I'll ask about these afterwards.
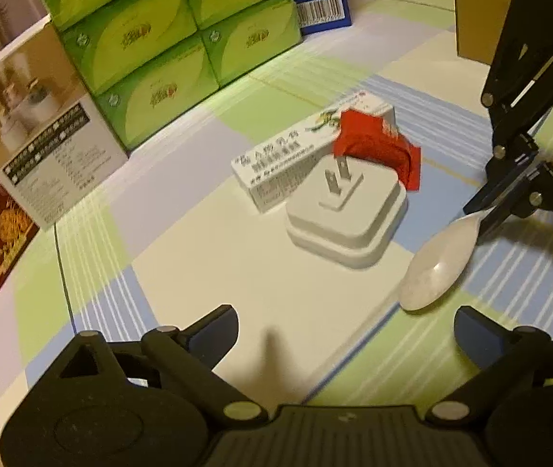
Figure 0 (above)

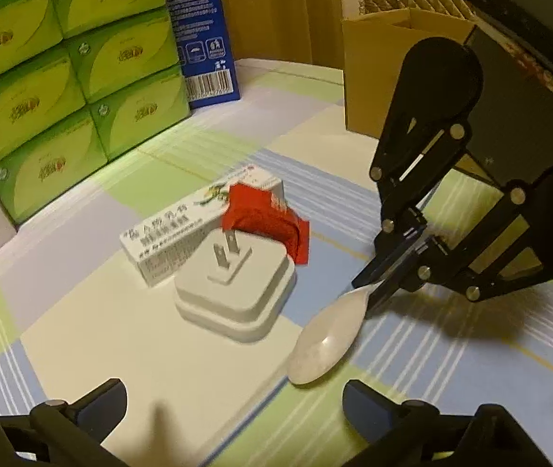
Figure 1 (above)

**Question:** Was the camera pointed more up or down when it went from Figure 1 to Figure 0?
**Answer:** down

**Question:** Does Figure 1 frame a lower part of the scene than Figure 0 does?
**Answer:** no

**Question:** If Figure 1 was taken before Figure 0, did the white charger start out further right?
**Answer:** no

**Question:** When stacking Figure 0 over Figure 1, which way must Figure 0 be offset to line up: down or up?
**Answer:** down

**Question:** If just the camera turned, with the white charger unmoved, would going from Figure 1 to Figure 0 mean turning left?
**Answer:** yes

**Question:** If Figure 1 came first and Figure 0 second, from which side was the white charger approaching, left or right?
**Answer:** left

